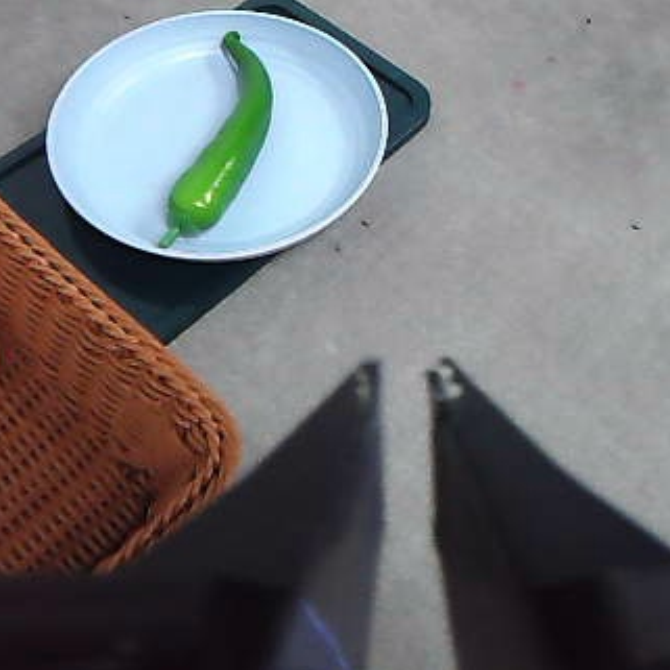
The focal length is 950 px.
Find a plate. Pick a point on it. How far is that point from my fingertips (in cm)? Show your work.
Where the fingertips would meet: pixel (407, 390), depth ≈ 13.3 cm
Plate: pixel (138, 109), depth ≈ 59.5 cm
Forward = object depth - fingertip depth = 59.5 - 13.3 = 46.2 cm
Right of the fingertips ≈ -16.9 cm
Down from the fingertips ≈ -8.3 cm
Total distance = √(forward² + right² + down²) = √(46.2² + (-16.9)² + (-8.3)²) = 49.9 cm
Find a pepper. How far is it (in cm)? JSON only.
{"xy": [205, 188], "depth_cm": 53.5}
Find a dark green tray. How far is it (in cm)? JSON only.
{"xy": [168, 293], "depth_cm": 51.6}
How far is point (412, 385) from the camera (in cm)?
49.5
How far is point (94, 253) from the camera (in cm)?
52.9
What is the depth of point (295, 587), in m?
0.080
